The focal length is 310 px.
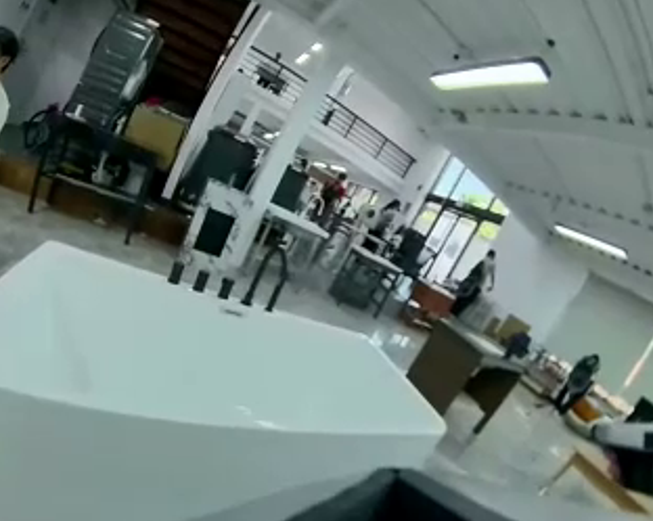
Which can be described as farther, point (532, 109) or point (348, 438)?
point (532, 109)

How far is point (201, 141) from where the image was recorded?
4.094 meters

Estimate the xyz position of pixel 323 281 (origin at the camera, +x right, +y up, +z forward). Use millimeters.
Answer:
(-51, -316, 4867)

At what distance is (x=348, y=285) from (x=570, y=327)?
485.0 cm

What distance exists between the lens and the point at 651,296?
407.3 cm

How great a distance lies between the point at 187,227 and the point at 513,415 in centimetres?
495.0

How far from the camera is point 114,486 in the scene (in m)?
0.662

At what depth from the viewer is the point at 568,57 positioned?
1.998 m

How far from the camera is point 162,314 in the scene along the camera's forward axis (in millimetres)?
1112

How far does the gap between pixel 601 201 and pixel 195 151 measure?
5666 millimetres

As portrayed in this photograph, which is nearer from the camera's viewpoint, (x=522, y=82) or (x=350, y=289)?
(x=522, y=82)

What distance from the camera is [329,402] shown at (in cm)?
104.7

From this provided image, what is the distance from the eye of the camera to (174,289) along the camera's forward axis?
1.330 metres

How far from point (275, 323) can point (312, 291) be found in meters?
3.099

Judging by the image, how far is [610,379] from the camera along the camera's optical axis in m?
4.465

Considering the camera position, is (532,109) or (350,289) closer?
(532,109)

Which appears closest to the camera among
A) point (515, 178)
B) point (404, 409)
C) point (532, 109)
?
point (404, 409)

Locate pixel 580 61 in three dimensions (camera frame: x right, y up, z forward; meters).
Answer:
(1.963, 1.746, 1.936)

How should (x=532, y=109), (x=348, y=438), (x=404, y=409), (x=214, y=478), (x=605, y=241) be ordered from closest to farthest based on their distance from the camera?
(x=214, y=478) → (x=348, y=438) → (x=404, y=409) → (x=532, y=109) → (x=605, y=241)

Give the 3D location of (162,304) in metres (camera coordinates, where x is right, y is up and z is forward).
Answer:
(-0.634, -0.152, 1.171)

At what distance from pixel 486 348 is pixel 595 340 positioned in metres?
4.981

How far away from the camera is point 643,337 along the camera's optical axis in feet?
13.766

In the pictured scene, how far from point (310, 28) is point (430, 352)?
12.822ft
